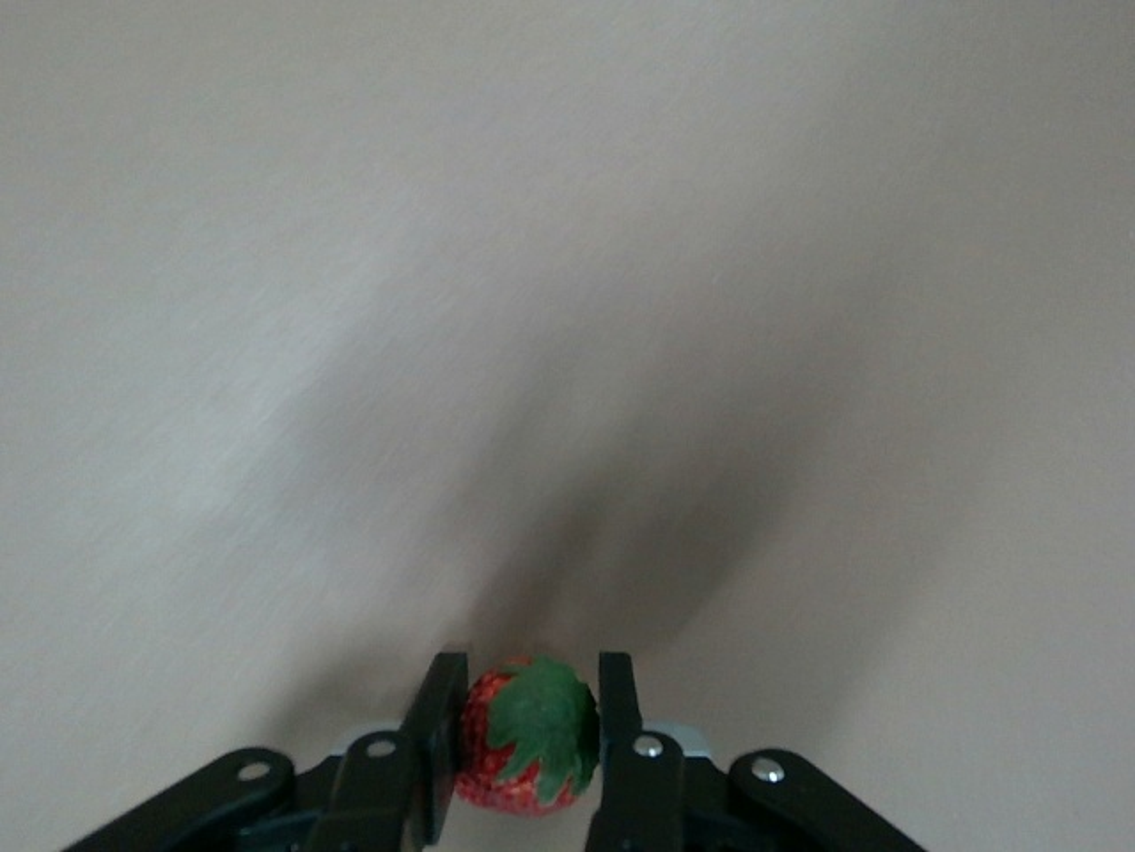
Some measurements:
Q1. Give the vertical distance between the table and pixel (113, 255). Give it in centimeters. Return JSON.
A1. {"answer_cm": 0.0}

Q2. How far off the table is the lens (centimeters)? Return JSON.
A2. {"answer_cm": 16.5}

